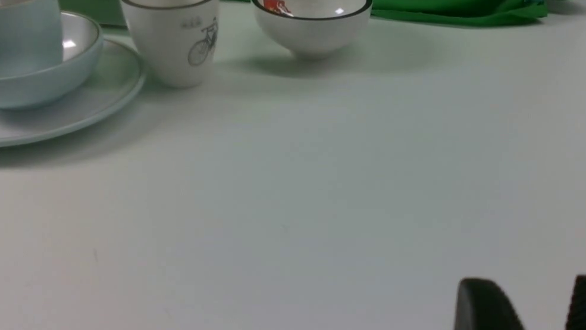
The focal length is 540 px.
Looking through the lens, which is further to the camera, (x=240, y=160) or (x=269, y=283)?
(x=240, y=160)

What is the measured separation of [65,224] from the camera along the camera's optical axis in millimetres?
345

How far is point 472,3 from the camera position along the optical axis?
0.59 metres

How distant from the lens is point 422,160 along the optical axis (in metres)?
0.39

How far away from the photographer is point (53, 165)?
0.40 metres

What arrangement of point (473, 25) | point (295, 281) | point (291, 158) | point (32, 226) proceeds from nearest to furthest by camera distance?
1. point (295, 281)
2. point (32, 226)
3. point (291, 158)
4. point (473, 25)

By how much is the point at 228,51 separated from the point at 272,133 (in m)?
0.16

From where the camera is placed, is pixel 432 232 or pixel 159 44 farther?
pixel 159 44

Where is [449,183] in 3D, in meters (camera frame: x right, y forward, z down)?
(0.107, 0.362, 0.013)

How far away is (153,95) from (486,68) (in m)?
0.30

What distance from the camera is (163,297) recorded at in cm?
29.3

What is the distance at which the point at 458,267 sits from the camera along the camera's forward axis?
0.30m

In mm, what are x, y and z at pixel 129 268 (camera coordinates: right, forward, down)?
(-91, 312, 58)

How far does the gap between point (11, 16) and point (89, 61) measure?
59 millimetres

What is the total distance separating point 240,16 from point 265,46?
0.09 m

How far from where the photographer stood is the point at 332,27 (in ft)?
1.57

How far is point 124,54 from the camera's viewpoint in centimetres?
50.1

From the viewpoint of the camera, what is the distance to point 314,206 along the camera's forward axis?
13.74 inches

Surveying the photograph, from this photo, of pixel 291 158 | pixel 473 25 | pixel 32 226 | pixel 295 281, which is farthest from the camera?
pixel 473 25

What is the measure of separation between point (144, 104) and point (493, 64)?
1.055 ft

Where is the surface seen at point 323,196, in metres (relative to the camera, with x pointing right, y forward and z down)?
(0.020, 0.357, 0.021)

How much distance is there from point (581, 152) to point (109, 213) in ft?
1.09

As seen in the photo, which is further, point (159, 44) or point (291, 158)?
point (159, 44)
